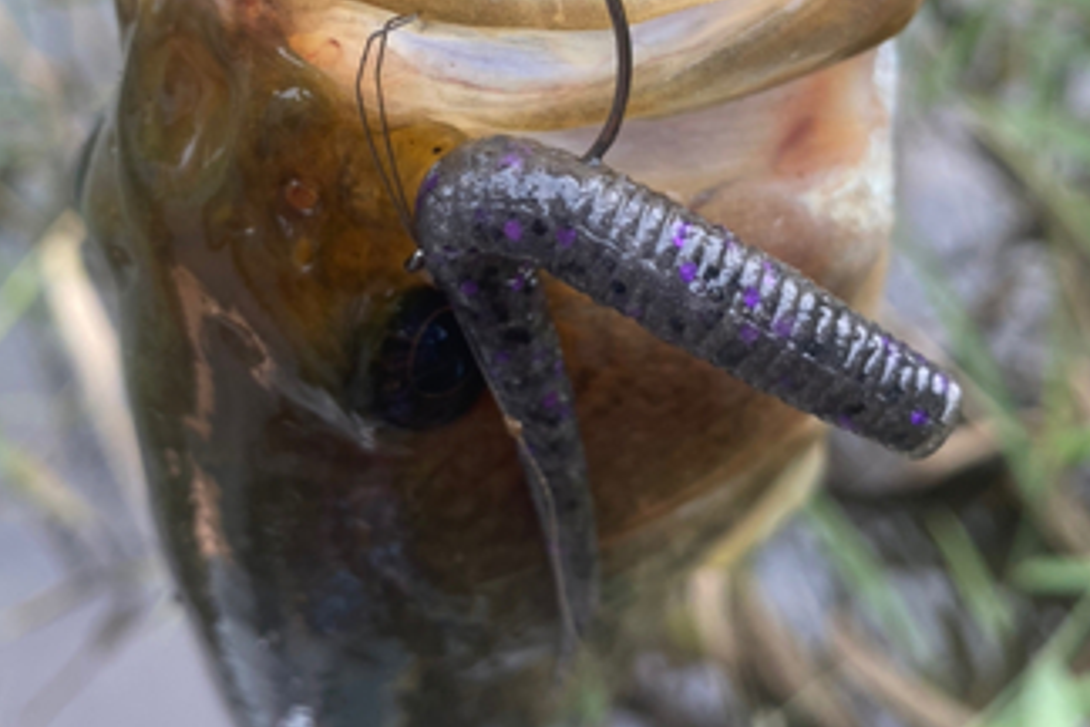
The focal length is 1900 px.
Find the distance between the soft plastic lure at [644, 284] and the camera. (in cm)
Approximately 14.0cm
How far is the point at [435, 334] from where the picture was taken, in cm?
Approximately 15.9cm
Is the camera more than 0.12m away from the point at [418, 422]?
Yes
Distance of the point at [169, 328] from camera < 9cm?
No
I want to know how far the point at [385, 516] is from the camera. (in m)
Approximately 0.174m
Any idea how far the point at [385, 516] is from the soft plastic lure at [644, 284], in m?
Approximately 0.047m
